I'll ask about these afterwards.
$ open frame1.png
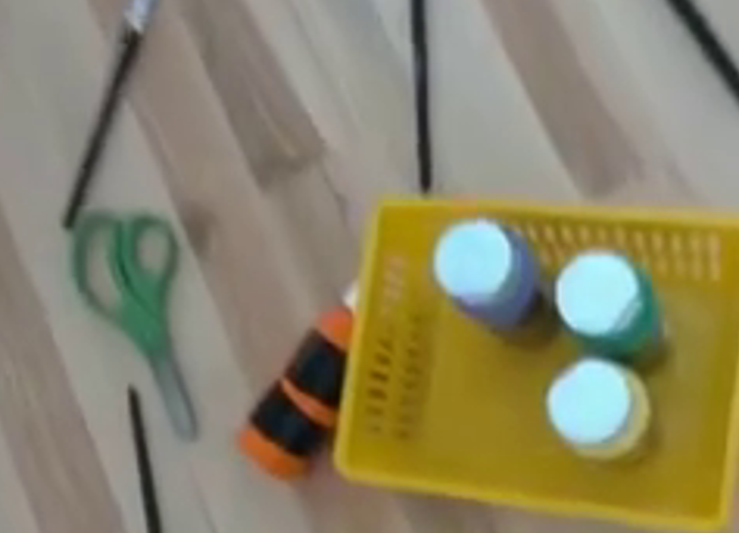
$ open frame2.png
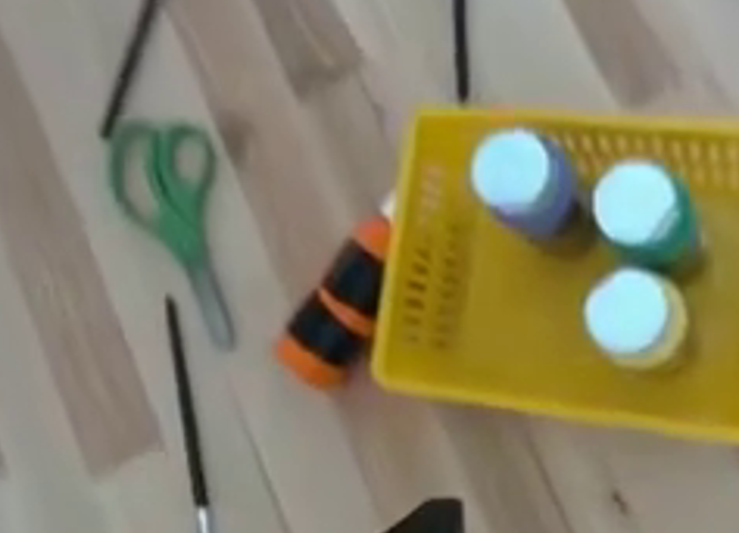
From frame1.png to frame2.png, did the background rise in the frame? yes
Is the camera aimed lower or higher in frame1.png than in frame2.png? higher
